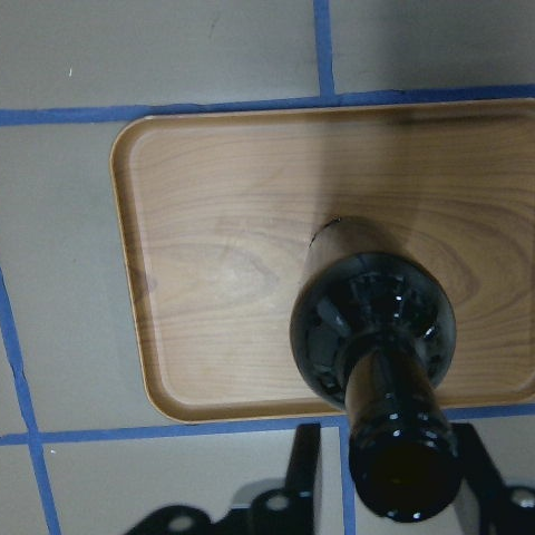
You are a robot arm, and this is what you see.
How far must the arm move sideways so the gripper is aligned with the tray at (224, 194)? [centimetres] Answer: 9.4 to the left
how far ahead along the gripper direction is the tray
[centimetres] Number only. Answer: 20.5
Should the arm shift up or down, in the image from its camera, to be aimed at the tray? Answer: up
